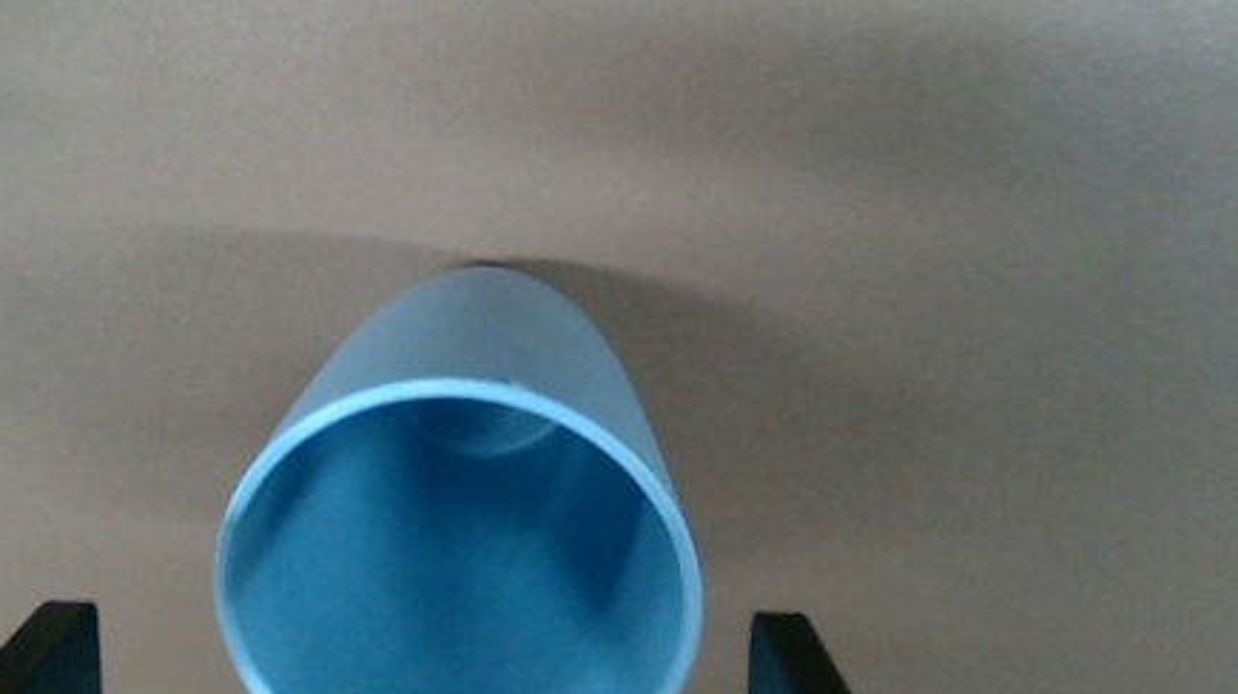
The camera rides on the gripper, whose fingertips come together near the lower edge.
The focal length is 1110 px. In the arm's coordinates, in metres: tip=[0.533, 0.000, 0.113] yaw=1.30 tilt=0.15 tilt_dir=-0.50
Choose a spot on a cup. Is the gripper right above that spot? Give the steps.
Cup: at (462, 504)
Going straight down, the gripper lands at: (470, 397)
Offset right in the image ≈ -0.001 m
Offset up in the image ≈ -0.020 m
Image right, in the arm's axes = (cos(yaw), sin(yaw)) = (cos(1.30), sin(1.30)) = (0.267, 0.964)
Image up, in the arm's axes = (-sin(yaw), cos(yaw)) = (-0.964, 0.267)
Move = offset right × image right + offset up × image up = -0.001 × (0.267, 0.964) + (-0.020) × (-0.964, 0.267) = (0.019, -0.006) m
Goal = tip + move = (0.533, 0.000) + (0.019, -0.006) = (0.552, -0.006) m
Length of the move = √(0.019² + (-0.006)²) = 0.01992 m
Lined up (within 0.02 m)? 0.01992 < 0.02, so yes
